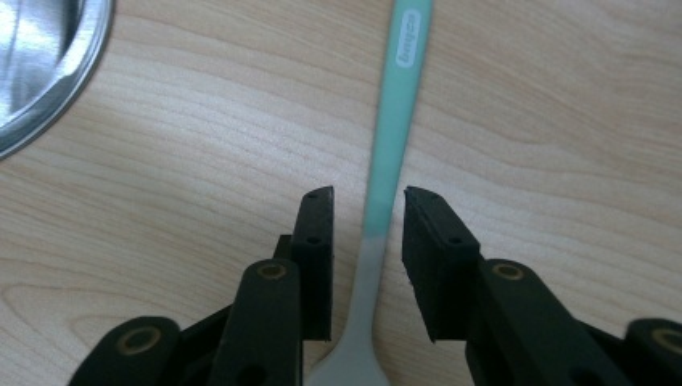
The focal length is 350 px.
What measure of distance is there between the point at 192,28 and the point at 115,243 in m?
0.090

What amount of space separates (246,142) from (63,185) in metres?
0.072

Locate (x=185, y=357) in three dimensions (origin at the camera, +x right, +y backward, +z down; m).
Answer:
(-0.027, -0.060, 0.029)

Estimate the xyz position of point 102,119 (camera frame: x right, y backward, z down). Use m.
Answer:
(-0.094, -0.137, -0.029)

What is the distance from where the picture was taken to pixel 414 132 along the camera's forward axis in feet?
0.452

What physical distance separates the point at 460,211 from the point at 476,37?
0.235 feet

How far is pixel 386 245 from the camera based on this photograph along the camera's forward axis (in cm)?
13.2

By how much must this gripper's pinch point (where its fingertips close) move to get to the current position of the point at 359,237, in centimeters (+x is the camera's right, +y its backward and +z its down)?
(-0.2, -2.1, 1.0)

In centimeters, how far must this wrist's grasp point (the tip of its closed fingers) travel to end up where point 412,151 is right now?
3.9

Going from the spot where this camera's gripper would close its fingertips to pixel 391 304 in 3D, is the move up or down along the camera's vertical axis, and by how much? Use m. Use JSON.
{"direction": "down", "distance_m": 0.035}

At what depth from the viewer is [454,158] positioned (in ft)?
0.449

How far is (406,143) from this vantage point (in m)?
0.136

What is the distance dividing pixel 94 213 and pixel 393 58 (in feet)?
0.426

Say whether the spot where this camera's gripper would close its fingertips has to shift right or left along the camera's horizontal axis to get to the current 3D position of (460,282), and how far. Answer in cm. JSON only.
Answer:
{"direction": "right", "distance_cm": 1.7}

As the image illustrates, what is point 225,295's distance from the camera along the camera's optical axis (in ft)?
0.427

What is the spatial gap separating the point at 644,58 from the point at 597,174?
0.053m

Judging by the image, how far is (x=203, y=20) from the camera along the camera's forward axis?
142 mm

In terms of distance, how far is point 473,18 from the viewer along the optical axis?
143 mm

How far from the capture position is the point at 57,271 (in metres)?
0.130

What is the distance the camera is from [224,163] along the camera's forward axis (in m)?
0.135

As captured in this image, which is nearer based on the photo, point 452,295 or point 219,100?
point 452,295

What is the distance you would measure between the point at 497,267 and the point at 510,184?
0.075 m

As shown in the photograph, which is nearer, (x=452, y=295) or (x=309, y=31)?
(x=452, y=295)

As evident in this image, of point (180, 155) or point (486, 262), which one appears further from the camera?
point (180, 155)

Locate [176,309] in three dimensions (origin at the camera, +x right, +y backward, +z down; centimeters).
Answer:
(-6.1, -12.9, 4.3)
